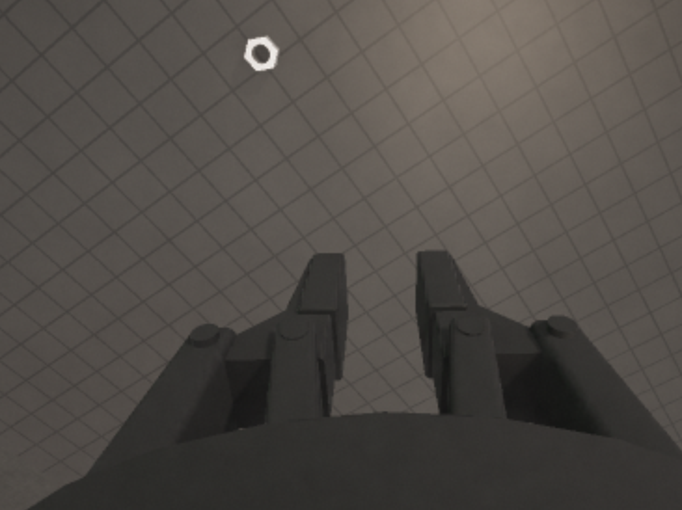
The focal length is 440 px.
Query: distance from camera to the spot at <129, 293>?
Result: 385 mm
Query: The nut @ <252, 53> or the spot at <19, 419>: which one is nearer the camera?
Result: the nut @ <252, 53>
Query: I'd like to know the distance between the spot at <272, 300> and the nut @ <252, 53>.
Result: 199 mm
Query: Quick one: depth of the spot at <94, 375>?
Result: 430 mm
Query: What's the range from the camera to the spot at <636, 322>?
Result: 384 mm
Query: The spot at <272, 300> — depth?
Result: 384 mm
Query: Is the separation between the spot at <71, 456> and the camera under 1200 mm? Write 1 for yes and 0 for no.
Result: 1
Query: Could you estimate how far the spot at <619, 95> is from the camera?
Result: 290 mm
